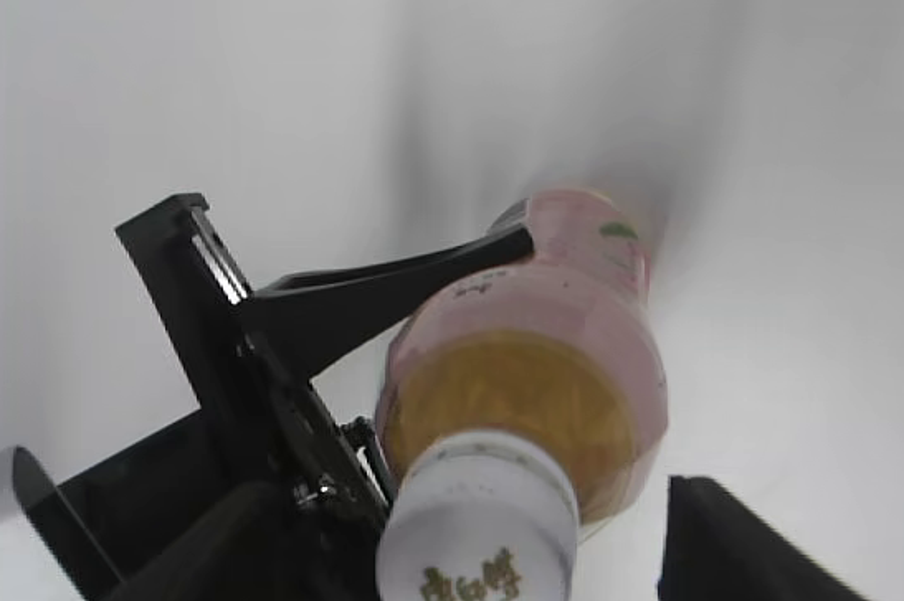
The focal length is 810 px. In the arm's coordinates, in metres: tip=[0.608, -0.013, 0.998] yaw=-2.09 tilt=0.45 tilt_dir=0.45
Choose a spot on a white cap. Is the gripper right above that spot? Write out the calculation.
White cap: at (481, 537)
Going straight down, the gripper lands at: (475, 536)
Error right in the image ≈ 0.002 m
Error up in the image ≈ 0.001 m
Image right, in the arm's axes = (cos(yaw), sin(yaw)) = (cos(-2.09), sin(-2.09)) = (-0.496, -0.868)
Image up, in the arm's axes = (-sin(yaw), cos(yaw)) = (0.868, -0.496)
Move = error right * image right + error up * image up = 0.002 * (-0.496, -0.868) + 0.001 * (0.868, -0.496) = (0.000, -0.002) m
New position = tip + move = (0.608, -0.013) + (0.000, -0.002) = (0.608, -0.015) m
Length of the move = sqrt(0.000^2 + (-0.002)^2) = 0.002 m
Lined up (within 0.02 m)? 0.002 < 0.02, so yes
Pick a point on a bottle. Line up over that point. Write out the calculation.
Bottle: at (521, 408)
Going straight down, the gripper lands at: (475, 536)
Error right in the image ≈ -0.002 m
Error up in the image ≈ 0.014 m
Image right, in the arm's axes = (cos(yaw), sin(yaw)) = (cos(-2.09), sin(-2.09)) = (-0.496, -0.868)
Image up, in the arm's axes = (-sin(yaw), cos(yaw)) = (0.868, -0.496)
Move = error right * image right + error up * image up = -0.002 * (-0.496, -0.868) + 0.014 * (0.868, -0.496) = (0.013, -0.005) m
New position = tip + move = (0.608, -0.013) + (0.013, -0.005) = (0.621, -0.018) m
Length of the move = sqrt(0.013^2 + (-0.005)^2) = 0.014 m
Lined up already (within 0.02 m)? 0.014 < 0.02, so yes
